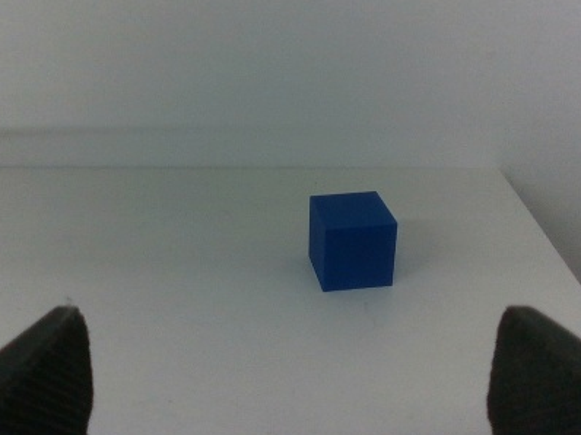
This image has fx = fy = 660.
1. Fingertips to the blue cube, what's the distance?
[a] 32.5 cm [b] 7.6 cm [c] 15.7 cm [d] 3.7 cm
[a]
